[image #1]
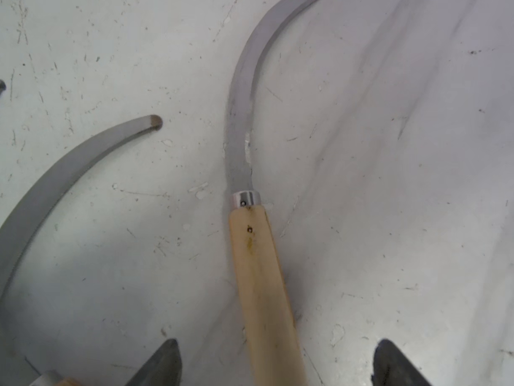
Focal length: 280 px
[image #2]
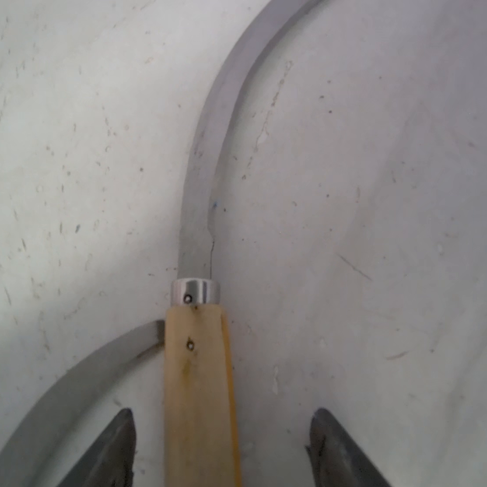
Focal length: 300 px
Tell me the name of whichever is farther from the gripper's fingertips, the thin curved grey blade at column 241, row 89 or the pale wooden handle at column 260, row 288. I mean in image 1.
The thin curved grey blade.
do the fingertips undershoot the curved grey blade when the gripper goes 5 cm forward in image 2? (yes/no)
Yes.
